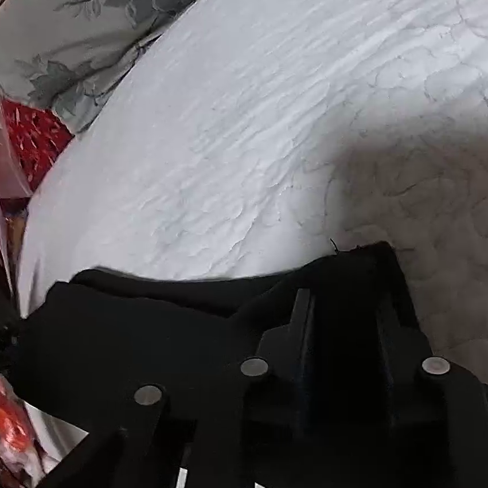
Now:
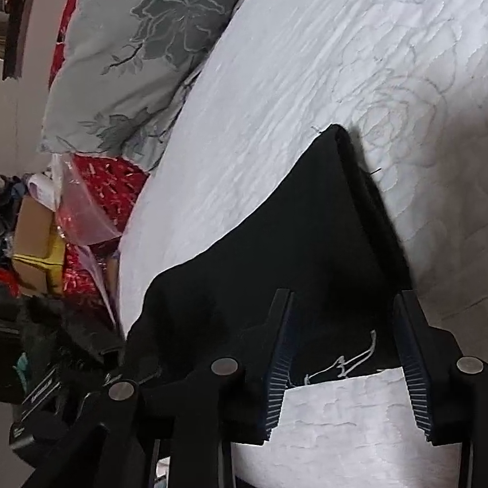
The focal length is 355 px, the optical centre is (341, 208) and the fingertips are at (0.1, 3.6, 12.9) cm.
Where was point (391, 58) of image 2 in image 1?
[453, 103]
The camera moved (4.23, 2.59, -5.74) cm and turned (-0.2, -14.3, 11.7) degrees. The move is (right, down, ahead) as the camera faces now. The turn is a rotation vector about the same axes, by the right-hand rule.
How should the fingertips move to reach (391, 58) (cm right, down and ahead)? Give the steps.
Same point in image 1: (453, 103)
Lens distortion: large, but it has little effect on this depth
With the camera's turn undone = (453, 103) rotated by (0.2, 14.3, -11.7) degrees = (533, 57)
Disparity in x = 533 − 391 = 142 px
Pixels from centre = 533 − 341 = 192 px
Depth = (focal length × move right − pixels from centre × move ahead) ÷ disparity = (355 × 4.23 − 192 × (-5.74)) ÷ 142 = (1501.65 − (-1102.08)) ÷ 142 = 2603.73 ÷ 142 = 18.3 cm
Right of the camera ≈ 2.8 cm
Down from the camera ≈ -8.3 cm
From the fingertips = (right, down, depth) − fingertips = (2.8, -8.3, 18.3) − (0.1, 3.6, 12.9) = (2.7, -11.9, 5.4) cm
Between the fingers? no
